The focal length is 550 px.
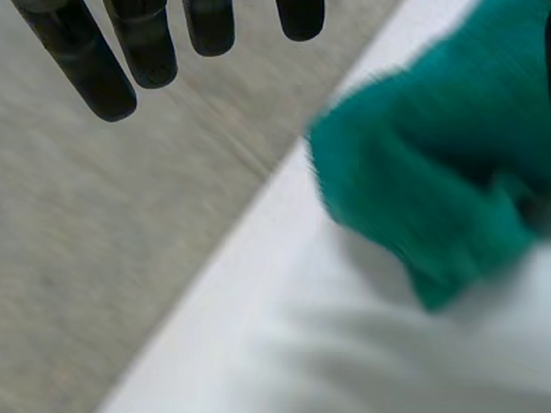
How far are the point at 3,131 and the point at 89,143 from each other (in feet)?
0.210

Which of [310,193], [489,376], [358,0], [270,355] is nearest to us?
[489,376]

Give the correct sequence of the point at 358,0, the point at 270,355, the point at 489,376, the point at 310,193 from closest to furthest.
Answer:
the point at 489,376
the point at 270,355
the point at 310,193
the point at 358,0

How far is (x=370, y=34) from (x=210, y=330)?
1.349 feet

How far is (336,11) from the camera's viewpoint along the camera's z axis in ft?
2.015

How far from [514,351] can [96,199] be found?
14.86 inches

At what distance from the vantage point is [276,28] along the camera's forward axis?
57.4cm

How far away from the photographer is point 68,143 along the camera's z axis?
468 mm

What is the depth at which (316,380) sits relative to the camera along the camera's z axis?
0.251 metres

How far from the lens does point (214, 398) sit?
0.308m

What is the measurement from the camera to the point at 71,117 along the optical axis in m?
0.472

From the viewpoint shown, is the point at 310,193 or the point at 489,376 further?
the point at 310,193

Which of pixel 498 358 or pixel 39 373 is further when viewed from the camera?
pixel 39 373

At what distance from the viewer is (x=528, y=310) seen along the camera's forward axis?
19.0 cm

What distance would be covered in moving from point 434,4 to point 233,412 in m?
0.463

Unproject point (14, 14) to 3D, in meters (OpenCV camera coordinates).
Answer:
(-0.206, -0.152, 0.459)

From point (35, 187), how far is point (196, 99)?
6.42 inches

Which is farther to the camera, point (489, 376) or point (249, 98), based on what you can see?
point (249, 98)

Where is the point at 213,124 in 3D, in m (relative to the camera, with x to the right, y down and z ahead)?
(-0.058, -0.077, 0.531)

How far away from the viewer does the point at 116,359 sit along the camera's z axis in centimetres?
46.4

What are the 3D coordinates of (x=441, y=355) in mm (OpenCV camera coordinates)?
(65, 58, 205)

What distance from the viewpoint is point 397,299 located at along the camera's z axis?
254 millimetres

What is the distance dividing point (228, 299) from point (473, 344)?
233mm
